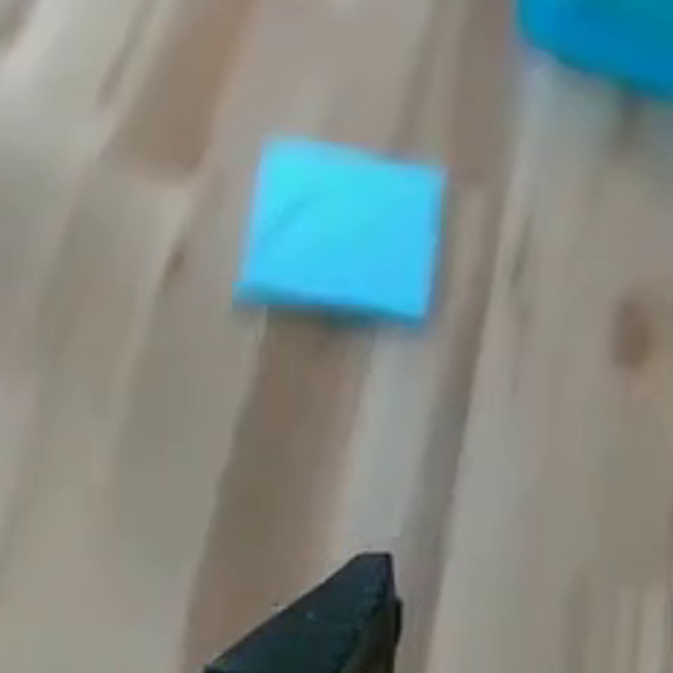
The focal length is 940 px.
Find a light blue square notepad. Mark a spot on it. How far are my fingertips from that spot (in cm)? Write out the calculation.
Where the fingertips would meet: at (557, 606), depth ≈ 11.0 cm
Light blue square notepad: at (343, 204), depth ≈ 40.3 cm
Forward = object depth - fingertip depth = 40.3 - 11.0 = 29.3 cm
Right of the fingertips ≈ -6.5 cm
Down from the fingertips ≈ -12.1 cm
Straight-line distance = sqrt(forward^2 + right^2 + down^2) = sqrt(29.3^2 + (-6.5)^2 + (-12.1)^2) = 32.4 cm
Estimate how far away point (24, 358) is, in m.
0.361
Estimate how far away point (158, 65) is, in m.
0.422
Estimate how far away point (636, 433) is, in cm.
39.9
